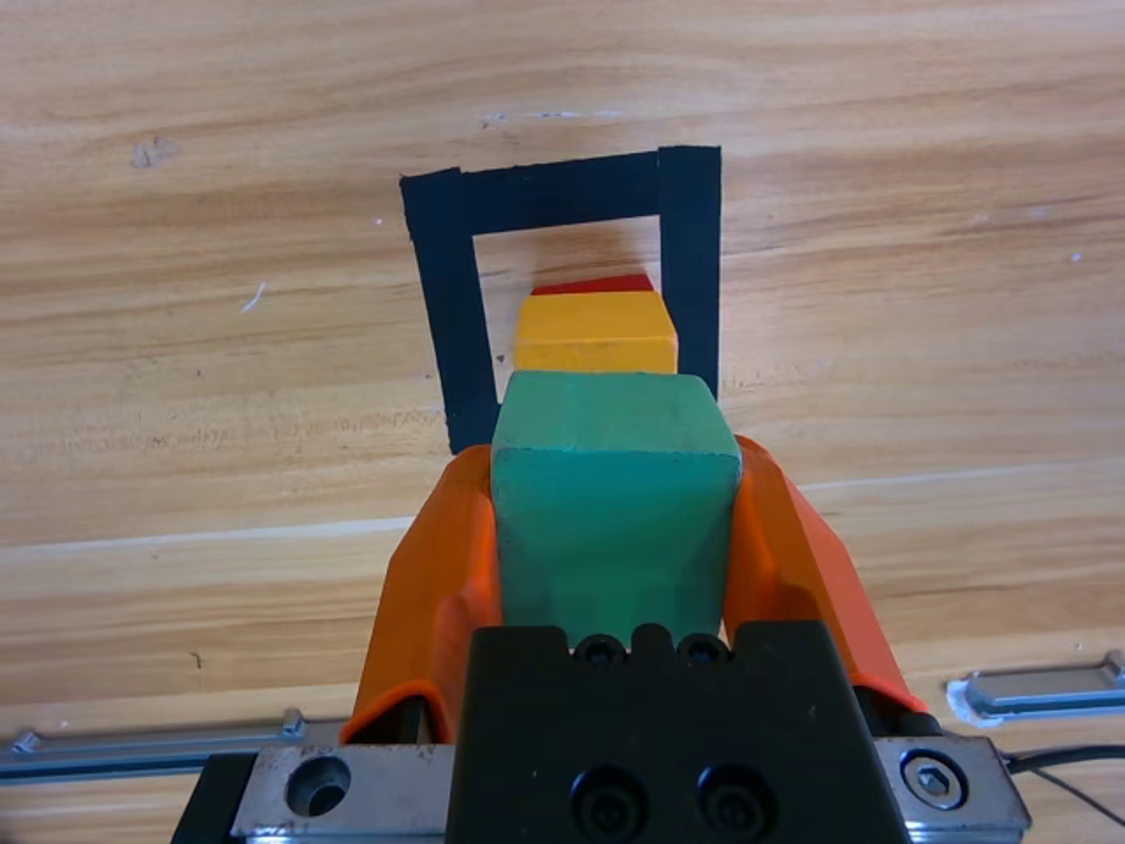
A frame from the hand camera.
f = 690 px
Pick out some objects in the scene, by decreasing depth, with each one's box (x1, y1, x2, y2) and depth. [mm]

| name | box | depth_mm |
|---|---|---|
| metal rail | [0, 709, 345, 786] | 332 |
| metal rail | [960, 651, 1125, 721] | 313 |
| red block | [531, 273, 654, 295] | 233 |
| black tape square | [401, 146, 721, 454] | 223 |
| yellow block | [515, 290, 677, 375] | 169 |

